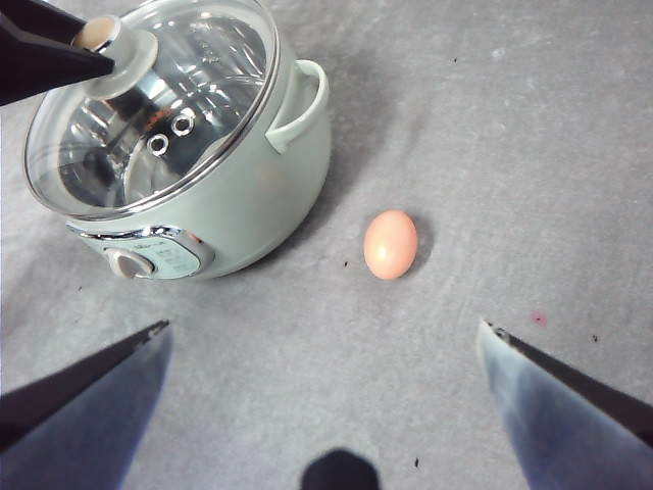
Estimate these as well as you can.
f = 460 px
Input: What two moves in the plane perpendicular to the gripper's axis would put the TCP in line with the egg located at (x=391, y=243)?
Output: Right: 0.044 m; down: 0.055 m.
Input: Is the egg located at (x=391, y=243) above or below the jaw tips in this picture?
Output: Above.
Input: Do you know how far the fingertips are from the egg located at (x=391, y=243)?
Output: 0.226 m.
